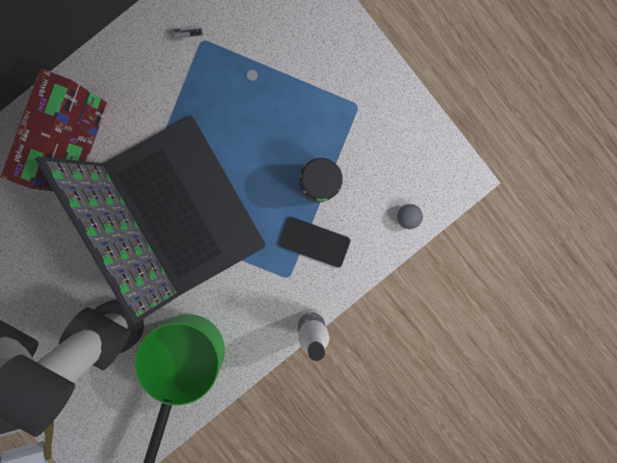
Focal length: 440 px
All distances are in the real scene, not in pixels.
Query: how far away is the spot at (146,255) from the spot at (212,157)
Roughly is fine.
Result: 25 centimetres.
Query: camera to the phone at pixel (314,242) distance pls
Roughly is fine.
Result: 98 centimetres.
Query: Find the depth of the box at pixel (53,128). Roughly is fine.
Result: 80 centimetres.
